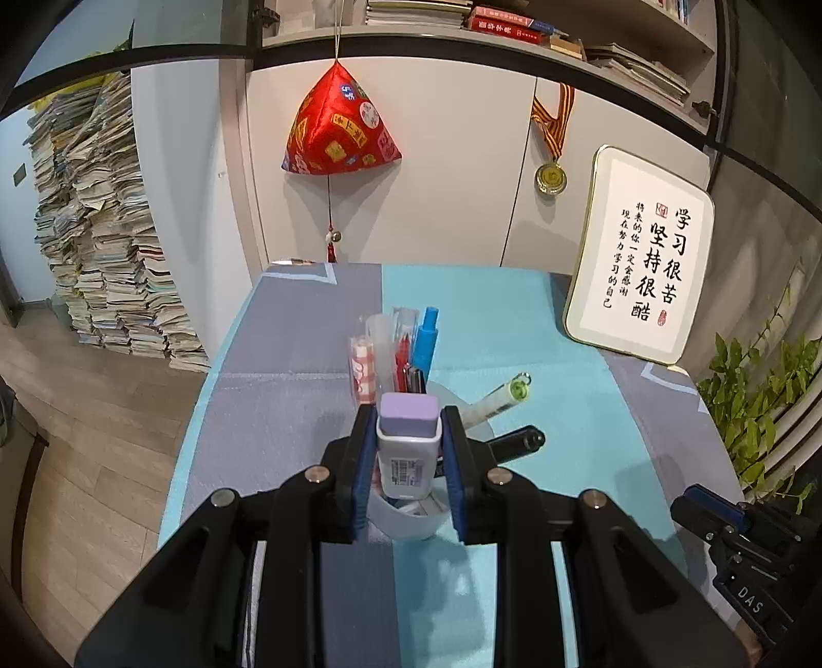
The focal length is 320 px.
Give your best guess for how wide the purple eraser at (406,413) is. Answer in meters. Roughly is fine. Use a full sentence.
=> Measured across, the purple eraser at (406,413) comes to 0.02 meters.
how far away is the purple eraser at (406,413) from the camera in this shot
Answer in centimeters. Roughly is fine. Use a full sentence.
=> The purple eraser at (406,413) lies at roughly 11 centimeters from the camera.
